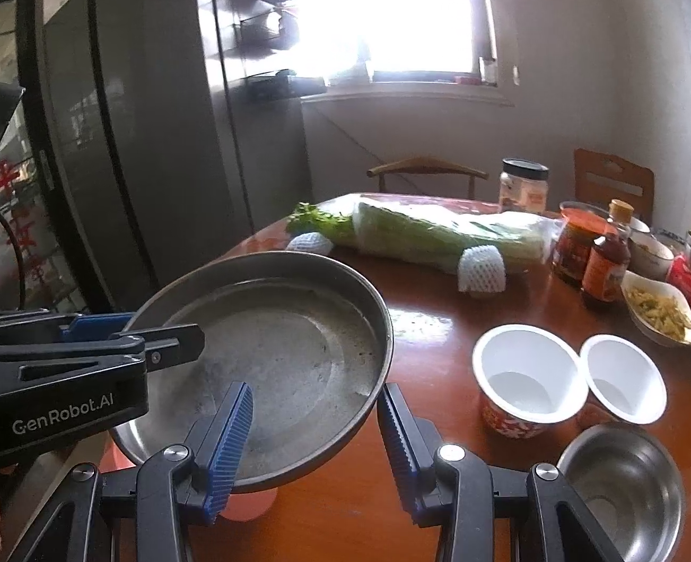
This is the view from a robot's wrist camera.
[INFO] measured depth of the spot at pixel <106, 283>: 51 in.
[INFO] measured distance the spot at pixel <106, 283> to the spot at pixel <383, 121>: 59 in.
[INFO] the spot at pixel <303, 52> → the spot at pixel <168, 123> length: 31 in.
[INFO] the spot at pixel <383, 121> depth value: 50 in.
